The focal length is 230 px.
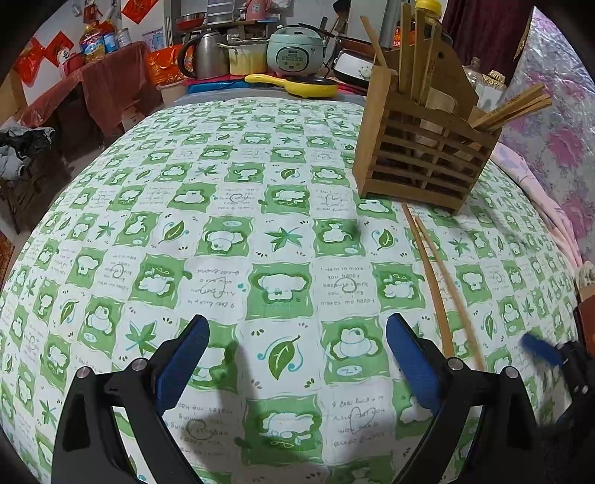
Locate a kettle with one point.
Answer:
(204,56)

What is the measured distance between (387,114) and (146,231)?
0.238m

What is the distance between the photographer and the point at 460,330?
0.145 m

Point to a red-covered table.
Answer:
(104,82)

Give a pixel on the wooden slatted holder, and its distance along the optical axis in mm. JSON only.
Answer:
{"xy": [424, 148], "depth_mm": 181}

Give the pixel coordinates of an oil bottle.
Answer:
[427,22]

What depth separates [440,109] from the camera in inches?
5.79

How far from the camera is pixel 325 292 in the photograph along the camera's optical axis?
15.9cm

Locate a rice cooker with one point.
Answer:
(297, 48)

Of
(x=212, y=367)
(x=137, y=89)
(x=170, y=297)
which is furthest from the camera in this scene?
(x=137, y=89)

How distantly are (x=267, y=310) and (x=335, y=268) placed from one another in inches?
2.41

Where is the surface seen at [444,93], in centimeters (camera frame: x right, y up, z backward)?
(14.5, 15.9, -15.0)

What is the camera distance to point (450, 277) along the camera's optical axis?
0.581ft

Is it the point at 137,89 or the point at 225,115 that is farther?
the point at 137,89

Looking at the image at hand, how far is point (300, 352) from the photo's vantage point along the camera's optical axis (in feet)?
0.428

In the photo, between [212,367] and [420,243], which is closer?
[212,367]

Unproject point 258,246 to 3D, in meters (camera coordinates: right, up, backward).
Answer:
(-0.032, 0.006, -0.177)

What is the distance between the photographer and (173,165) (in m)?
0.243

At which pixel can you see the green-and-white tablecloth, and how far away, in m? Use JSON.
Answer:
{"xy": [231, 238], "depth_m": 0.179}

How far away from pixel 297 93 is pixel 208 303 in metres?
0.576

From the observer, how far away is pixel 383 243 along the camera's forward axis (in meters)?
0.193

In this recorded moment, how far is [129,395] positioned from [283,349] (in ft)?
0.313

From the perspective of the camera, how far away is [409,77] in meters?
0.129
